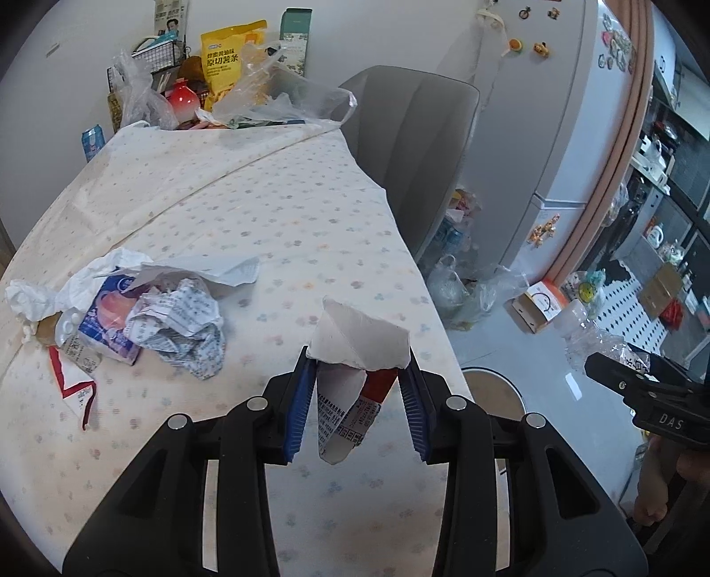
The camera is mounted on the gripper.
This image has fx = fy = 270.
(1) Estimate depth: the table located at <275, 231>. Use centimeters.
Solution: 25.5 cm.
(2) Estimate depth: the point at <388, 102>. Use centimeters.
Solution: 63.8 cm.
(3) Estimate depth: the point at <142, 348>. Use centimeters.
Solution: 15.5 cm.
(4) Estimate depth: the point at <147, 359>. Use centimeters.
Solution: 15.1 cm.
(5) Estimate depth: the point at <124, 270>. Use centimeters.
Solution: 16.6 cm.
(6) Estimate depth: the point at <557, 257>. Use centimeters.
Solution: 111.5 cm.
